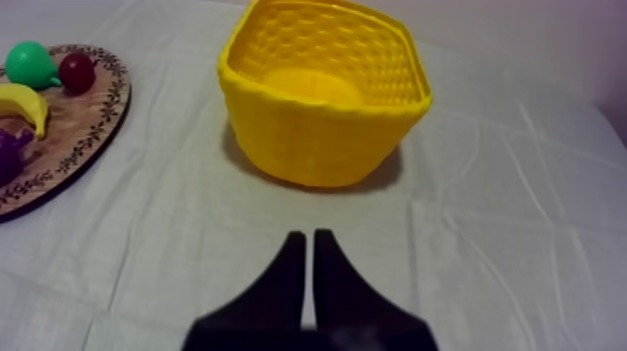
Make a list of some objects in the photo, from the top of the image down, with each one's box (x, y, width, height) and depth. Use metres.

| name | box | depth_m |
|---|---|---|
| yellow plastic basket | [217, 0, 215, 187] | 0.430 |
| green toy fruit | [5, 41, 56, 48] | 0.324 |
| round wooden tray | [0, 45, 131, 177] | 0.321 |
| red toy cherry | [59, 53, 36, 42] | 0.340 |
| yellow toy banana | [0, 83, 49, 55] | 0.300 |

